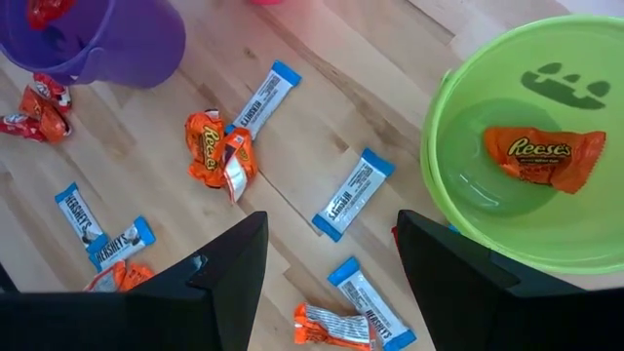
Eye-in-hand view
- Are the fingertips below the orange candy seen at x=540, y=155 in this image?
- Yes.
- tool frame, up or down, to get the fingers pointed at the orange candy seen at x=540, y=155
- In the gripper's frame, pointing straight at the orange candy seen at x=540, y=155 requires the gripper to move down.
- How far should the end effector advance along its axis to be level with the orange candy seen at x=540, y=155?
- The forward offset of the orange candy seen at x=540, y=155 from the gripper's fingertips along the gripper's axis is 6.0 in.
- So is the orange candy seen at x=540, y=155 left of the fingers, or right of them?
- Relative to the end effector, the orange candy seen at x=540, y=155 falls on the right.
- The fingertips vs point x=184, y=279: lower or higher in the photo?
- The fingertips are higher in the photo.
